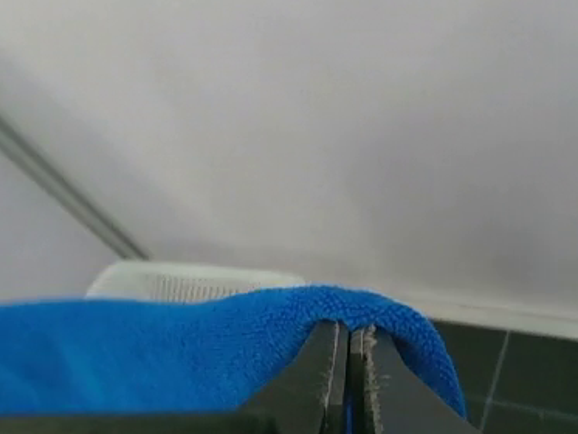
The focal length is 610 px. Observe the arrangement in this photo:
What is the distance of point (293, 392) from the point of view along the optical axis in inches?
3.53

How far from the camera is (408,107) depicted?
482 mm

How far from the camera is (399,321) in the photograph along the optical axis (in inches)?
5.21

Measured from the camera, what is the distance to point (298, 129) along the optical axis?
565 millimetres

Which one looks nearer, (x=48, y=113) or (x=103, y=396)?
(x=103, y=396)

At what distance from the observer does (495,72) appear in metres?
0.417

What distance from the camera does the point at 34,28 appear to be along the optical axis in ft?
2.024

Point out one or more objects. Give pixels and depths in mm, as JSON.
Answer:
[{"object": "blue towel", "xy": [96, 349], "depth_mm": 204}]

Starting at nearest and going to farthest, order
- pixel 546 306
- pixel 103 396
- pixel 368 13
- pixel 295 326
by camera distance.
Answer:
pixel 295 326 < pixel 103 396 < pixel 368 13 < pixel 546 306

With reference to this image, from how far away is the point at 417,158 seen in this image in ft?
1.719

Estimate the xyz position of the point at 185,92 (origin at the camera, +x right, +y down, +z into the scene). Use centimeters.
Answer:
(-9.6, -11.7, 59.6)

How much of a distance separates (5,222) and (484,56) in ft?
2.166

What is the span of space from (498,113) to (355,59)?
4.55 inches

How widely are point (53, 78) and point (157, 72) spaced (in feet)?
0.495

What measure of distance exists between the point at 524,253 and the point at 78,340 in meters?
0.460

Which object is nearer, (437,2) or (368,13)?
(437,2)

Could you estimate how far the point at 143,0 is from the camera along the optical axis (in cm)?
52.1

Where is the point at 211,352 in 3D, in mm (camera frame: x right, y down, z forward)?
(-21, 37, 169)
